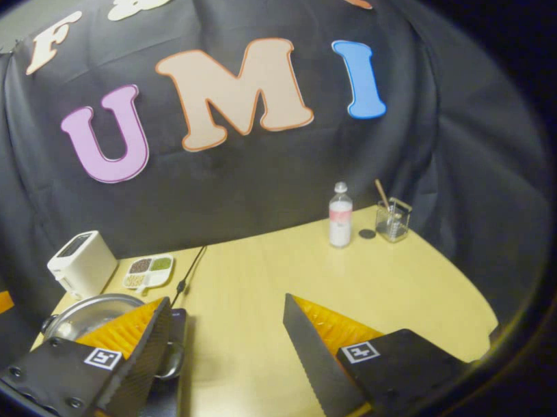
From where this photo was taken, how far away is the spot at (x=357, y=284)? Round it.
roughly 46 cm
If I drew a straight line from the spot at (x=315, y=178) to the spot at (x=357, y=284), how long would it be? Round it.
roughly 37 cm
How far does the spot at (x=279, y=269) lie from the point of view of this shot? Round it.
roughly 54 cm
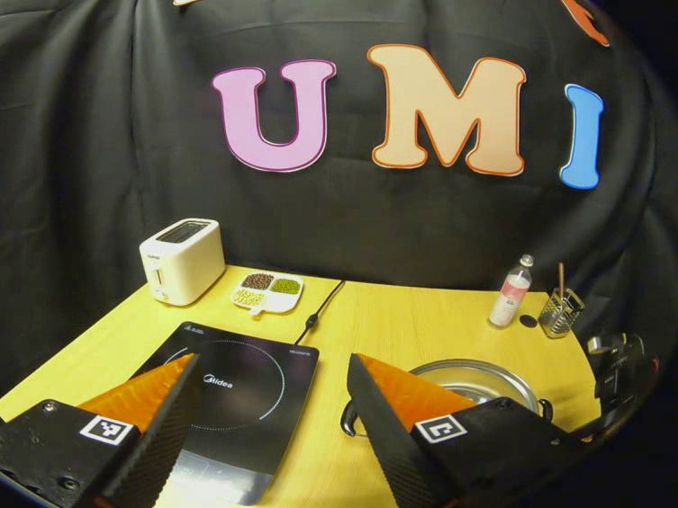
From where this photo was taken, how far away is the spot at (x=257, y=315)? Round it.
roughly 59 cm
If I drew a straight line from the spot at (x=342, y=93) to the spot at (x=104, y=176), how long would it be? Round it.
roughly 65 cm
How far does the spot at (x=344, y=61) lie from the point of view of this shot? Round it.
roughly 46 cm
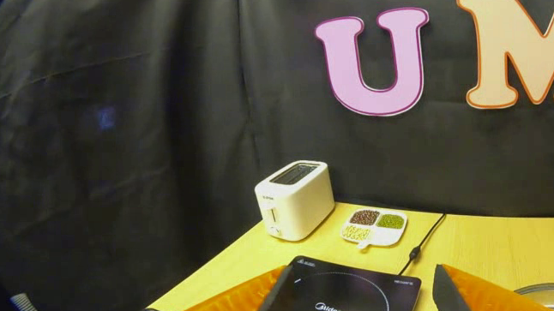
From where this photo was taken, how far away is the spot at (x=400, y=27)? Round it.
roughly 49 cm
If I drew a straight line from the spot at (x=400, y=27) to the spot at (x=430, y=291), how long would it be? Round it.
roughly 62 cm
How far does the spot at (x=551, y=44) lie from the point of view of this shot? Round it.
roughly 29 cm
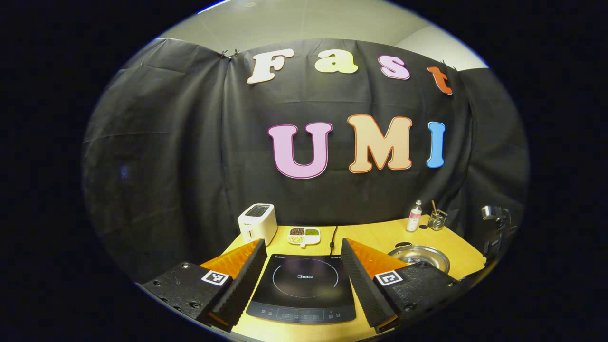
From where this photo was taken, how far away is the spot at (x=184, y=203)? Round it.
roughly 53 cm
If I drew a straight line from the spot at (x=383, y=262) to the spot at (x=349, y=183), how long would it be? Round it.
roughly 63 cm
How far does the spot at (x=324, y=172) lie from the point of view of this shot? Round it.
roughly 69 cm
